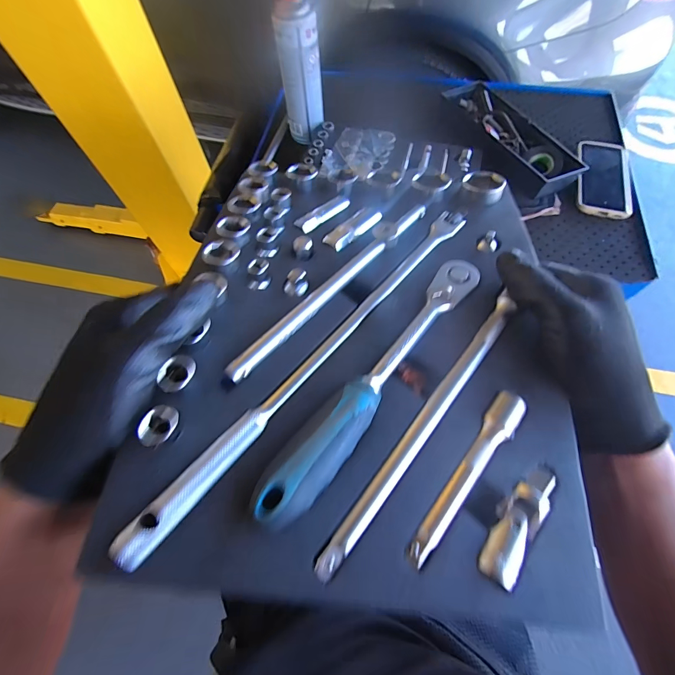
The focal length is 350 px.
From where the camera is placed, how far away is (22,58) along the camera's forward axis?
83.5cm

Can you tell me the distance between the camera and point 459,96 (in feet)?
2.12

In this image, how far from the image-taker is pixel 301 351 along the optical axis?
25.2 cm

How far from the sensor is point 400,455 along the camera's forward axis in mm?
224

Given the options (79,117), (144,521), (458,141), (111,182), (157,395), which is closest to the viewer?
(144,521)

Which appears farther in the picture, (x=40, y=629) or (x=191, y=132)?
(x=191, y=132)

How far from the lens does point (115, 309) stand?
23.2cm

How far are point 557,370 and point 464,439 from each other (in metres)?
0.08

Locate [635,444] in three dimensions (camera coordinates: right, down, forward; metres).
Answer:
(0.196, 0.070, 0.228)

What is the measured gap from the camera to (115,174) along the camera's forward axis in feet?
3.90

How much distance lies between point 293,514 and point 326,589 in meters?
0.04

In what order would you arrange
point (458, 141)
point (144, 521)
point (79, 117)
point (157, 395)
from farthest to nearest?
point (79, 117)
point (458, 141)
point (157, 395)
point (144, 521)

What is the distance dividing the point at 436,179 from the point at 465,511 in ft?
1.02

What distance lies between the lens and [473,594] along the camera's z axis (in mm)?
194

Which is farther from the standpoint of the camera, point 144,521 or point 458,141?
point 458,141

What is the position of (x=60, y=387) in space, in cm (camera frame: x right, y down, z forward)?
(-16.7, 3.0, 20.8)

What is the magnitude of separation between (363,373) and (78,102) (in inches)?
49.59

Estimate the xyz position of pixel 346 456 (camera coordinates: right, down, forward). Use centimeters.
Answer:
(0.6, 7.4, 21.6)

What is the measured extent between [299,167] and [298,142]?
0.36 meters

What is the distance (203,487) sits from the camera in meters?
0.20

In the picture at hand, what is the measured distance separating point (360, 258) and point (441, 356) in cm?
11.5

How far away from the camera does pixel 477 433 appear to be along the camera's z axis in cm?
23.1
